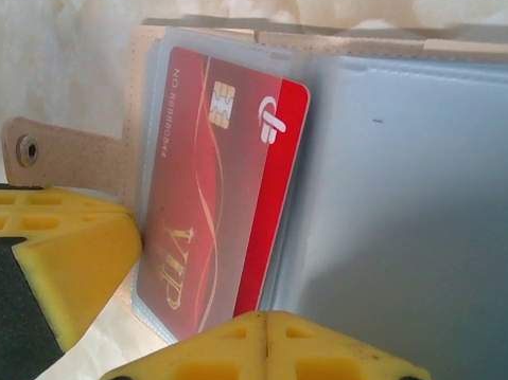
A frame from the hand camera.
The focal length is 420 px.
Q1. Would a 20 millimetres advance of the TCP along its approach vector fall short of the red card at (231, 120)? (Y/N)
A1. Y

Q2. Lining up with the red card — what's the left/right and up/down move for the gripper? I need it in millimeters. Reply in plain English.
A2. About 9 millimetres left and 39 millimetres up.

